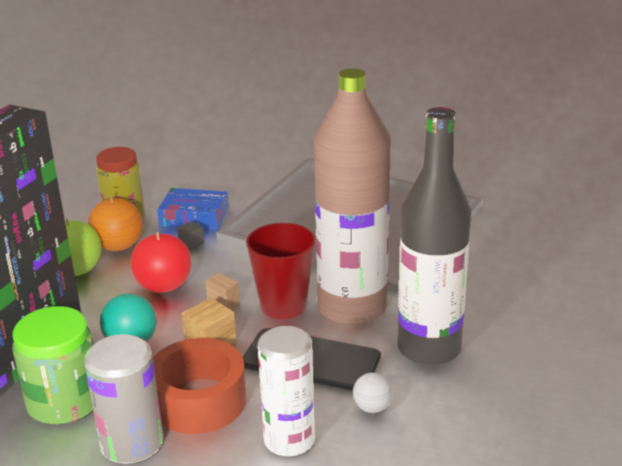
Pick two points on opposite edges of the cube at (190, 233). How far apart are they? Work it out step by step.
Actual span ≈ 3.4 cm
Edge pixels: (186, 223), (196, 245)
Span in pixels = √((196 - 186)² + (245 - 223)²) = 24 px
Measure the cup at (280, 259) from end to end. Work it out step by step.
Actual span ≈ 12.0 cm
Edge pixels: (280, 222), (280, 318)
Span in pixels = 318 - 222 = 96 px
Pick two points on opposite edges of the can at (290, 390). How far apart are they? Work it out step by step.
Actual span ≈ 5.0 cm
Edge pixels: (261, 391), (312, 390)
Span in pixels = √((312 - 261)² + (391 - 390)²) = 51 px
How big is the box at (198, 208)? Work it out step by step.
Actual span ≈ 9.7 cm
Edge pixels: (160, 206), (226, 211)
Span in pixels = √((226 - 160)² + (211 - 206)²) = 66 px
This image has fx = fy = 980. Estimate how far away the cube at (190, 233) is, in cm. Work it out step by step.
Distance from the camera = focal length × actual span / span in pixels = 980 × 3.4 / 24 = 138.8 cm
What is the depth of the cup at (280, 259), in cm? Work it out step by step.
Distance from the camera = focal length × actual span / span in pixels = 980 × 12.0 / 96 = 122.5 cm
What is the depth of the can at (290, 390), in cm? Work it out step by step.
Distance from the camera = focal length × actual span / span in pixels = 980 × 5.0 / 51 = 96.1 cm
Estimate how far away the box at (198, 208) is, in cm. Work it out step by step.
Distance from the camera = focal length × actual span / span in pixels = 980 × 9.7 / 66 = 144.0 cm
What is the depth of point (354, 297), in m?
1.181
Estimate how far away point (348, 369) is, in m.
1.114
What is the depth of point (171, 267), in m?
1.230
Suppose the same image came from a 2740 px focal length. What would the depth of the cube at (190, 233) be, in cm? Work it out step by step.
Distance from the camera = focal length × actual span / span in pixels = 2740 × 3.4 / 24 = 388.2 cm
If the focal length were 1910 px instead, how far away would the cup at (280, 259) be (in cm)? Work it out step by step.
Distance from the camera = focal length × actual span / span in pixels = 1910 × 12.0 / 96 = 238.8 cm
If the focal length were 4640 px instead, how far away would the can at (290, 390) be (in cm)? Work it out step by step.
Distance from the camera = focal length × actual span / span in pixels = 4640 × 5.0 / 51 = 454.9 cm
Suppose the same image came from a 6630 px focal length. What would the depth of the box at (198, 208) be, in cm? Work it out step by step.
Distance from the camera = focal length × actual span / span in pixels = 6630 × 9.7 / 66 = 974.4 cm
